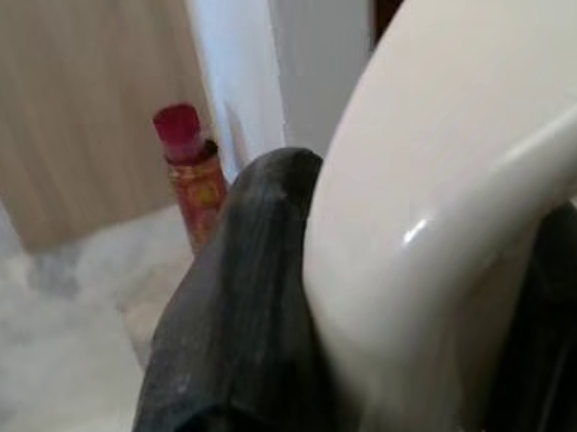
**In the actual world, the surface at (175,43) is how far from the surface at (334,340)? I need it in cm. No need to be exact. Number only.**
117

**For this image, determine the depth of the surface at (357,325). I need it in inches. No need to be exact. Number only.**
2

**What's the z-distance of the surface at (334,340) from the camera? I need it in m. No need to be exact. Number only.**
0.06

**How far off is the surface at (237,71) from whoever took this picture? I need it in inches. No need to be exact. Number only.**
38

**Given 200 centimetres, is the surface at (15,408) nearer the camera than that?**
Yes

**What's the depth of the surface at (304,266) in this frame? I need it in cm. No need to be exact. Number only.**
6

